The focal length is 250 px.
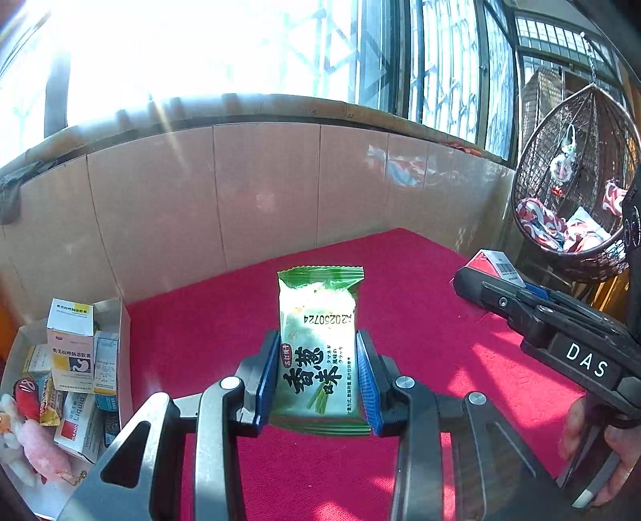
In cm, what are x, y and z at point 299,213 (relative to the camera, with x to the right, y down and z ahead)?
(-3.5, -11.1, 45.8)

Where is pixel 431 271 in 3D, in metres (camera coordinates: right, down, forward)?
(0.220, 0.000, 0.442)

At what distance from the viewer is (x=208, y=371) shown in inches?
9.67

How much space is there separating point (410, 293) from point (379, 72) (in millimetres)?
640

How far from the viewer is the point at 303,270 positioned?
0.481 ft

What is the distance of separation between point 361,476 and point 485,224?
1532 mm

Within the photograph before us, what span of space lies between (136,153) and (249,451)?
0.38m

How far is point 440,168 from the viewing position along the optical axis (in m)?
0.68

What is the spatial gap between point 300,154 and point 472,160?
0.85 metres

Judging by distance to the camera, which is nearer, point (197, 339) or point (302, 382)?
point (302, 382)

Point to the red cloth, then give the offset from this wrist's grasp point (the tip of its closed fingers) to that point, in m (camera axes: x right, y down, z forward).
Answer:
[421, 321], offset (0.150, 0.037, 0.200)

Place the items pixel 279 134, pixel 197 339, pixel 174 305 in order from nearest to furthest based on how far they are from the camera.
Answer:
pixel 197 339 < pixel 174 305 < pixel 279 134

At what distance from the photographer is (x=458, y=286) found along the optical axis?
130 millimetres

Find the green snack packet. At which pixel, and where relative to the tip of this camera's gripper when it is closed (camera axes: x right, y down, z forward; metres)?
[319,353], offset (0.001, 0.003, -0.019)

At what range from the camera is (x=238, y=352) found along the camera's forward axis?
0.27m

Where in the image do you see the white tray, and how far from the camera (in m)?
(120, 321), 0.237 m

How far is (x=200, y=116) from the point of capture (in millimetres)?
305

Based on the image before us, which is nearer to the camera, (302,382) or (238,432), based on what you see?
(238,432)

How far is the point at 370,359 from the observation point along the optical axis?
9.5 cm

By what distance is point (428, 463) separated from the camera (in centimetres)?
4.4
